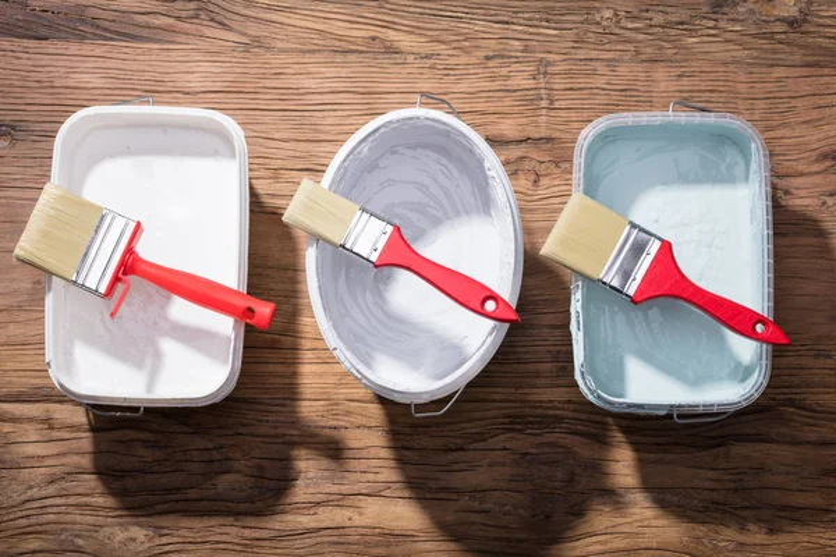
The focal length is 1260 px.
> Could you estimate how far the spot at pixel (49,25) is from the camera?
around 115.5 centimetres
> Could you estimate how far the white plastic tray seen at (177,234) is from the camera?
around 111.4 centimetres
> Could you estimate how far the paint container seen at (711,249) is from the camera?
around 111.8 centimetres
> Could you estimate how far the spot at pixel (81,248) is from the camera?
around 105.3 centimetres
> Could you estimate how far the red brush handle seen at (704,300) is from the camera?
around 105.2 centimetres
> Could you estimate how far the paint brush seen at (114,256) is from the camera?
around 105.8 centimetres
